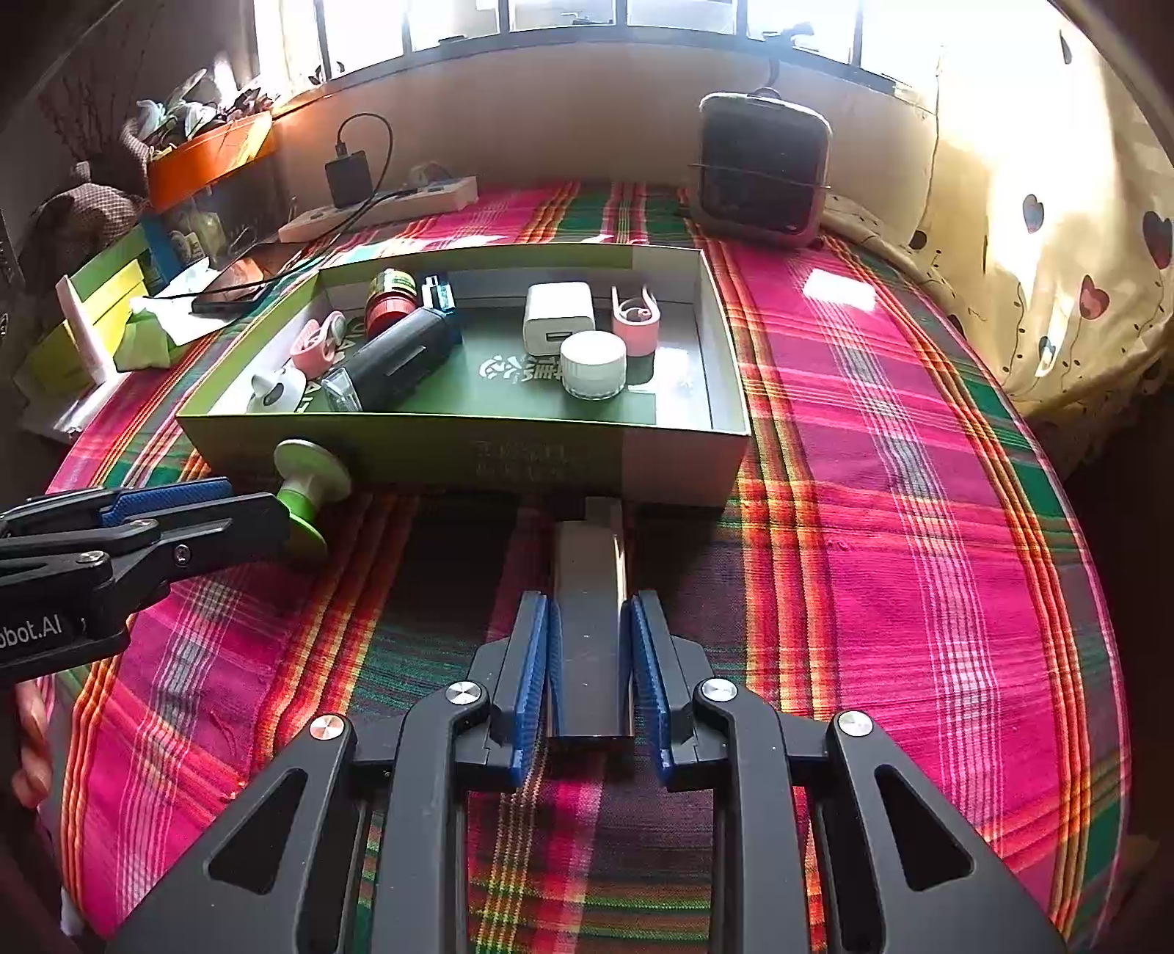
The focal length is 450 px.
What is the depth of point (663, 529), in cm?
14.6
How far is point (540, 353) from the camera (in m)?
0.20
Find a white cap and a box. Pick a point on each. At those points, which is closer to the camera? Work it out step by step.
White cap: at (593, 359), depth ≈ 17.3 cm
Box: at (491, 422), depth ≈ 12.9 cm
Comparison: 12.9 < 17.3
Closer to the camera: box
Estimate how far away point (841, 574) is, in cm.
13.1
